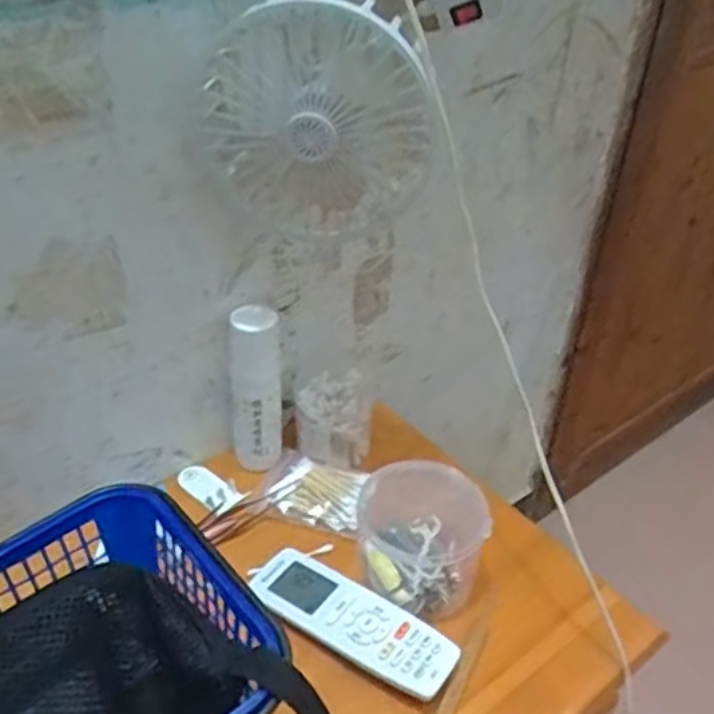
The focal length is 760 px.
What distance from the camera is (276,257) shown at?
2.010 feet

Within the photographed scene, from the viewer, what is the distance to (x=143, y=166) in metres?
0.50

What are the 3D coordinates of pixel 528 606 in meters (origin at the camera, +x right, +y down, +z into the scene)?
(0.131, 0.190, 0.576)

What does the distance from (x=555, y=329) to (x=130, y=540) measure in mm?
651

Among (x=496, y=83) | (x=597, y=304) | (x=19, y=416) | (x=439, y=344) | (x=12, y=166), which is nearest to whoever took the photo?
(x=12, y=166)

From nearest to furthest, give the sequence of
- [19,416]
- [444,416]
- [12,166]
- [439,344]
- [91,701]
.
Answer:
[91,701], [12,166], [19,416], [439,344], [444,416]

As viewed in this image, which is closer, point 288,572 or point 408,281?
point 288,572

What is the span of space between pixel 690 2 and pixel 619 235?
0.917 feet

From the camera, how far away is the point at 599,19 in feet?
2.37

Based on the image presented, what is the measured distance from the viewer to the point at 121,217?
51.2 cm

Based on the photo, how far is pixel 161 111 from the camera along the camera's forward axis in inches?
19.05

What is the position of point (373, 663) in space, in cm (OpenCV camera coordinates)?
(1.1, 20.7, 51.2)

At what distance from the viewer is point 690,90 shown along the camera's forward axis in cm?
90.1

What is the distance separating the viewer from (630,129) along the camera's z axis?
861mm

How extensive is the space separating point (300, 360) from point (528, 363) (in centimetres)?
37.8

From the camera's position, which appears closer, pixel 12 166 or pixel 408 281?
pixel 12 166

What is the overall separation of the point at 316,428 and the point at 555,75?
0.41m

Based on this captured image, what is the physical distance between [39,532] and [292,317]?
289 mm

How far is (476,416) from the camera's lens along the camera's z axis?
95.9 centimetres

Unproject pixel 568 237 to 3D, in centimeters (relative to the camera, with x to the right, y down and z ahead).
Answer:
(24.8, -14.0, 88.5)

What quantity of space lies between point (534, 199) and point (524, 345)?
0.687 ft

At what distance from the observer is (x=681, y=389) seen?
139.5 centimetres

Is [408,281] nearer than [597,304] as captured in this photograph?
Yes
